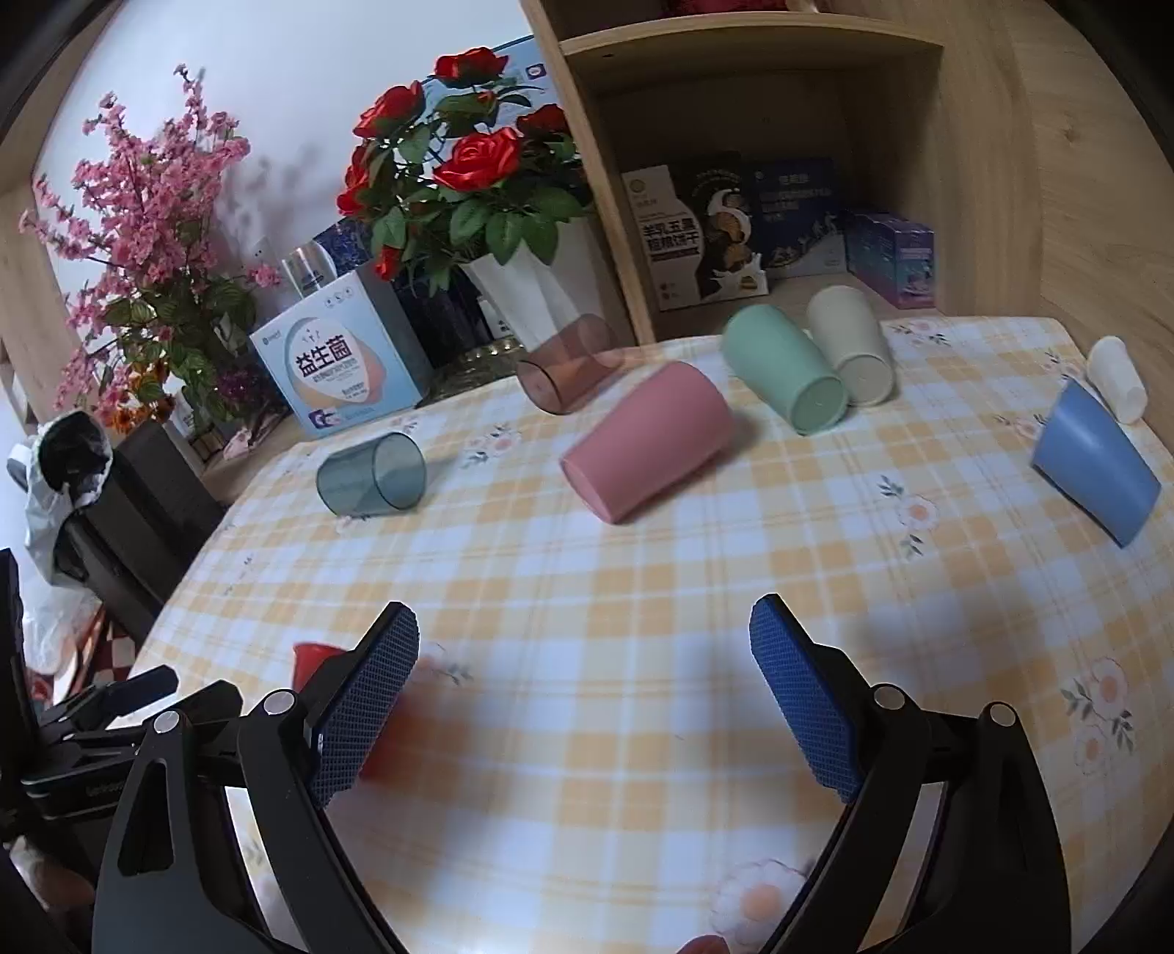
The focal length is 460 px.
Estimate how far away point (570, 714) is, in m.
0.21
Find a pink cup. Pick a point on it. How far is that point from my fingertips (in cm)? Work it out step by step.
Where the fingertips would meet: at (583, 613), depth ≈ 12.9 cm
Pink cup: at (674, 422), depth ≈ 27.9 cm
Forward = object depth − fingertip depth = 27.9 − 12.9 = 15.0 cm
Right of the fingertips ≈ 5.9 cm
Down from the fingertips ≈ -7.8 cm
Straight-line distance = √(forward² + right² + down²) = √(15.0² + 5.9² + (-7.8)²) = 17.9 cm
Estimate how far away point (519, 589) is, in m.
0.28
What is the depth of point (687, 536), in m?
0.28
